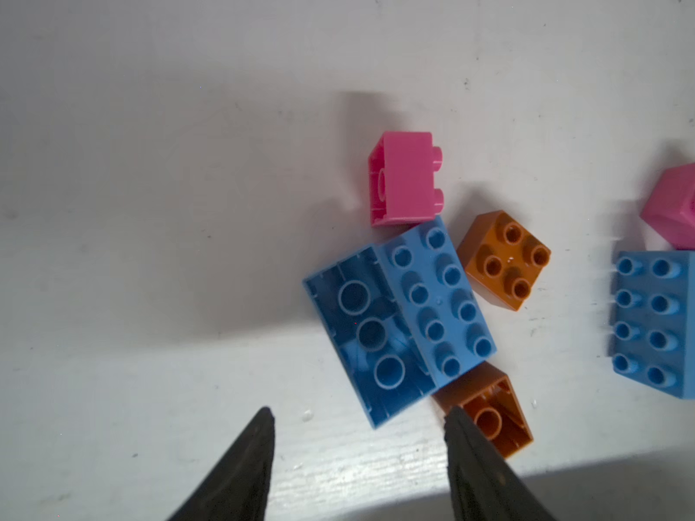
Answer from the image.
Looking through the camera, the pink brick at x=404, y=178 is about 11 cm away.
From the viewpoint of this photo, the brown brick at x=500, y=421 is 13 cm away.
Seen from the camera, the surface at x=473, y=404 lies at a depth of 13 cm.
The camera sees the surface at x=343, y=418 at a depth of 14 cm.
